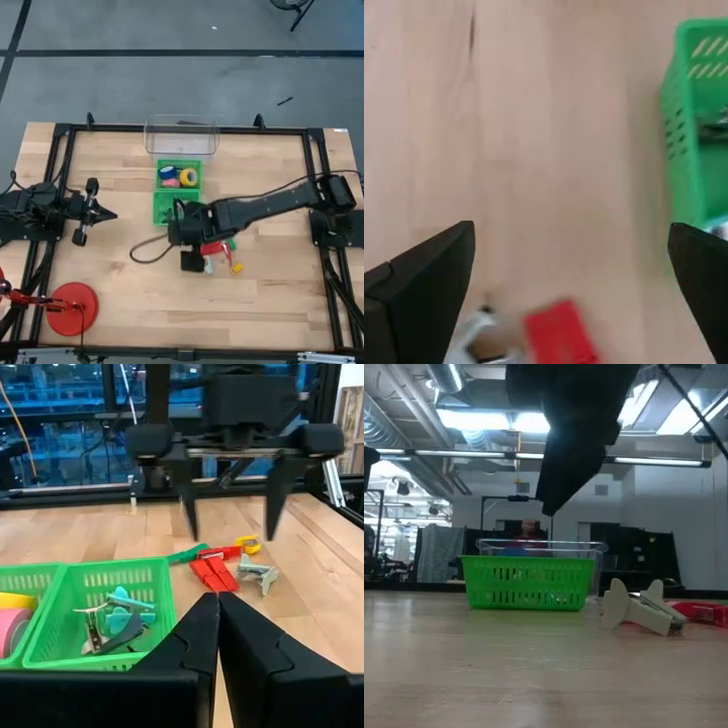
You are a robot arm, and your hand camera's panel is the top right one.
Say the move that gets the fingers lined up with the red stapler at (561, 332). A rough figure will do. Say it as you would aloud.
Left zero inches and down four inches
